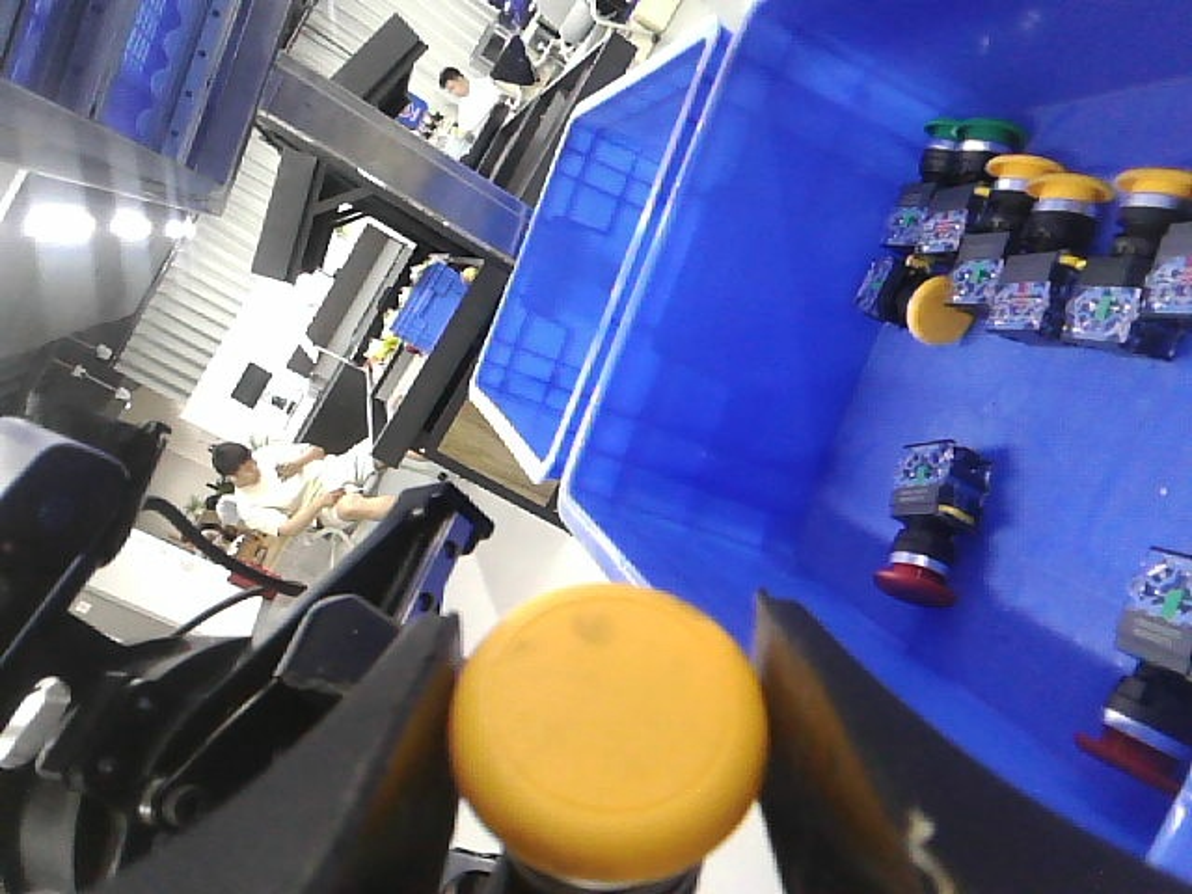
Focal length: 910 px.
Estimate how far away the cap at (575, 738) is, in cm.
9.8
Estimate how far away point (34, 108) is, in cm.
39.0
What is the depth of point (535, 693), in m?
0.099
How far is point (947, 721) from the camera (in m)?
0.413
